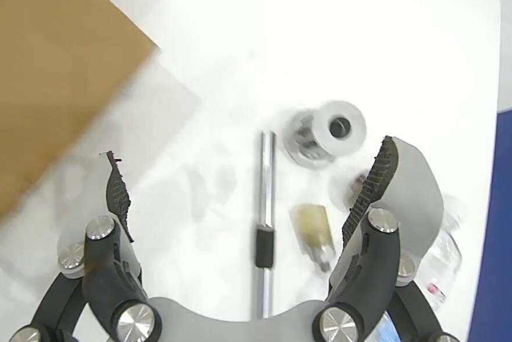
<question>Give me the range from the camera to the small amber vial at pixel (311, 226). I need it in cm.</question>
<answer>24.9</answer>
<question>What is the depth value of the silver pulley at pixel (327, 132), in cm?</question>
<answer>22.0</answer>
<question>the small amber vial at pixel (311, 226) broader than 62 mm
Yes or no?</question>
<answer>no</answer>
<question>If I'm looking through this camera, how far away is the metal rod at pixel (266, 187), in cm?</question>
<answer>26.7</answer>
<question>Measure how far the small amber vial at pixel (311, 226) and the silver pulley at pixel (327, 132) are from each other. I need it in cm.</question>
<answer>8.9</answer>
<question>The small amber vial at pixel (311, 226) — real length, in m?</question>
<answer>0.065</answer>
